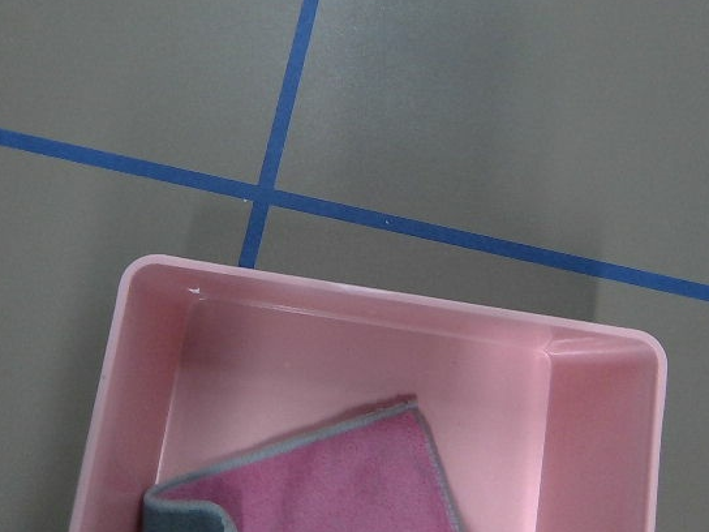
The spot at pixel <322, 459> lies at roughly 34.6 cm from the camera.
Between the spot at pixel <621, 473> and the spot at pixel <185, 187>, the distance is 28.5 cm.
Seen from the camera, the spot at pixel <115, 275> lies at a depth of 35.9 cm.
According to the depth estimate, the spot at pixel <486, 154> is 38.6 cm from the camera.
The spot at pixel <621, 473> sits 29.1 cm from the camera.
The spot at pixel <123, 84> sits 37.4 cm from the camera.
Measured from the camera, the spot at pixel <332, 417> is 35.3 cm away.
